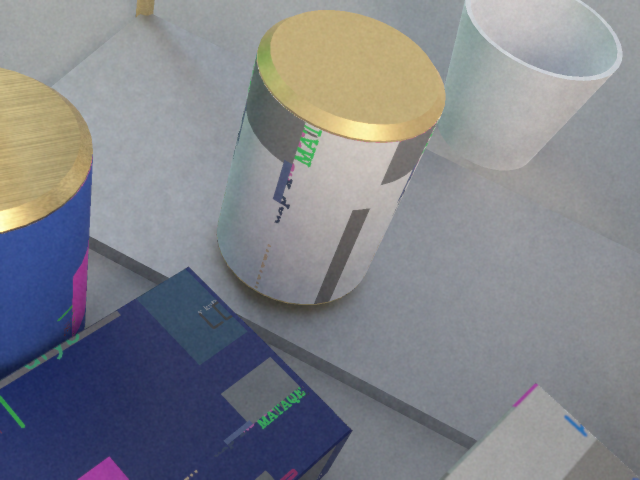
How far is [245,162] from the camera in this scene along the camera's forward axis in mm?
319

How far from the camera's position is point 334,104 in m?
0.284

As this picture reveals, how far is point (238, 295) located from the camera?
0.357 metres

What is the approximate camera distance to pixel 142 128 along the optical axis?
40.9cm

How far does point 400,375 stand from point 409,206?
10.4cm

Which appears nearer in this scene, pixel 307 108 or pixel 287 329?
pixel 307 108

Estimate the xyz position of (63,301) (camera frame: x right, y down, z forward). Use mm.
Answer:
(-90, 22, 282)

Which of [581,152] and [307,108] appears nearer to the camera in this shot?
[307,108]

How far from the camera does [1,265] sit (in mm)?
242

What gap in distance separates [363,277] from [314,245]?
5.6cm

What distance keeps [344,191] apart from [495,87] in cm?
15.8

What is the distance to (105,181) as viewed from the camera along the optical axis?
0.381m

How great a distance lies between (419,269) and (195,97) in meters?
0.153

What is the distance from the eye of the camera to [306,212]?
312 mm

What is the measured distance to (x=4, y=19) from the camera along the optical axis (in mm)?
449

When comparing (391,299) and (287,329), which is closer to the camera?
(287,329)

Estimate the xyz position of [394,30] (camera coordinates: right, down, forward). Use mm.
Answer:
(30, -84, 323)
